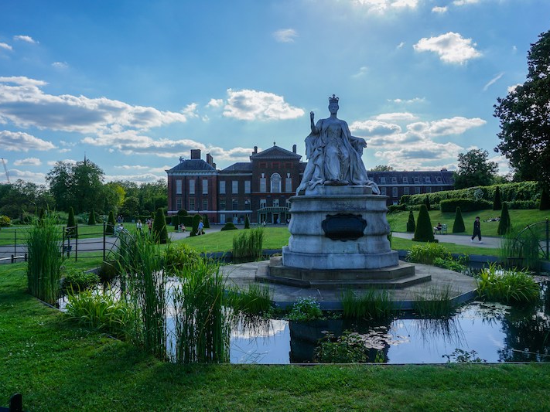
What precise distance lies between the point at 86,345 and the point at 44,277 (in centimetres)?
315

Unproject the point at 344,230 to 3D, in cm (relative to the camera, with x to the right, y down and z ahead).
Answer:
(157, 56, 852)

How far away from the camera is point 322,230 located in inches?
339

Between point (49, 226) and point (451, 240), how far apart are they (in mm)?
22669

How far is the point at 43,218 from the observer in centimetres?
716

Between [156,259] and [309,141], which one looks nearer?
[156,259]

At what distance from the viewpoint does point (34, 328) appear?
5.05 m

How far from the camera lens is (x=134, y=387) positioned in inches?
132

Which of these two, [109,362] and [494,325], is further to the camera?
[494,325]

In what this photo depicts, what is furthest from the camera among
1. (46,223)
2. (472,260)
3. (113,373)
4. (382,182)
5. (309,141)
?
(382,182)

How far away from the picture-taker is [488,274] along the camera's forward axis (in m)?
8.06

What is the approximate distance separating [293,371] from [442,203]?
4682cm

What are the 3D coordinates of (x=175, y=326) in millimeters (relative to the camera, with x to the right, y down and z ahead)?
(-1064, 1295, 4033)

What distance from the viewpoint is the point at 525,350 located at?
15.5 feet

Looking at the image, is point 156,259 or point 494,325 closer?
point 156,259

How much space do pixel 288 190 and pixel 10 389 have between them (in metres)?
57.8

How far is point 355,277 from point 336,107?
14.6 ft

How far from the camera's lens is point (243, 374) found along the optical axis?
142 inches

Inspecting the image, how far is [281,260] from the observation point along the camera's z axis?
10.3m

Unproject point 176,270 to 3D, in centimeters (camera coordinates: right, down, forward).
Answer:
(-111, 73, 424)

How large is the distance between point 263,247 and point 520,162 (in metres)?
17.7

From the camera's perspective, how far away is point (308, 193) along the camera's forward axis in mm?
9262

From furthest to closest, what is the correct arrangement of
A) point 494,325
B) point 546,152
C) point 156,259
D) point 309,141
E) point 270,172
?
point 270,172
point 546,152
point 309,141
point 494,325
point 156,259
